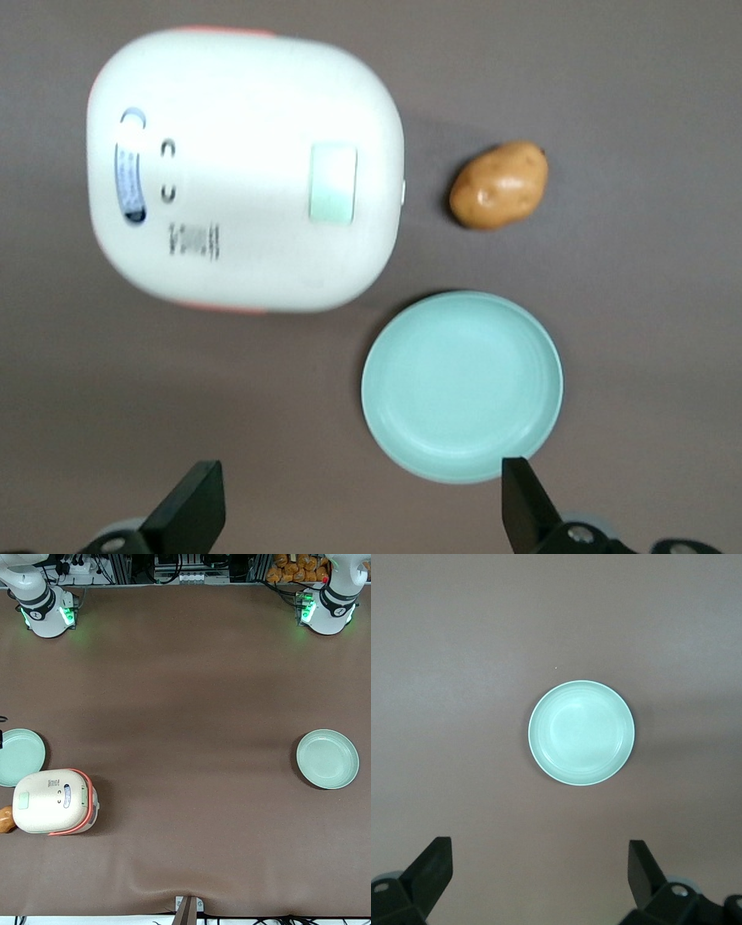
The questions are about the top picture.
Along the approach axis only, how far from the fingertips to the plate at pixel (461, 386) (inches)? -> 12.4 in
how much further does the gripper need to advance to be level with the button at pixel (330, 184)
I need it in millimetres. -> 125 mm
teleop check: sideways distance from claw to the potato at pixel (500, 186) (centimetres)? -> 9.5 cm right
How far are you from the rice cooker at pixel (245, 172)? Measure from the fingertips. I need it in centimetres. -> 18.1 cm
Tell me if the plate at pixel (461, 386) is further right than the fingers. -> yes
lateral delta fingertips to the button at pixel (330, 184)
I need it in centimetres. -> 2.8 cm left
